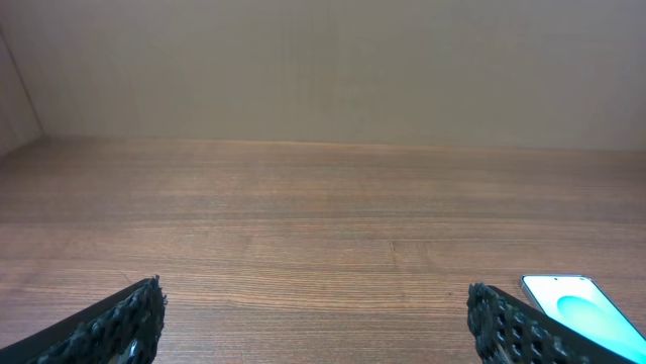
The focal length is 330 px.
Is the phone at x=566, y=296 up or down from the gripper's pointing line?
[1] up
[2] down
2
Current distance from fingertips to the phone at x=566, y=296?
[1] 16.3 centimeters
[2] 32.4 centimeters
2
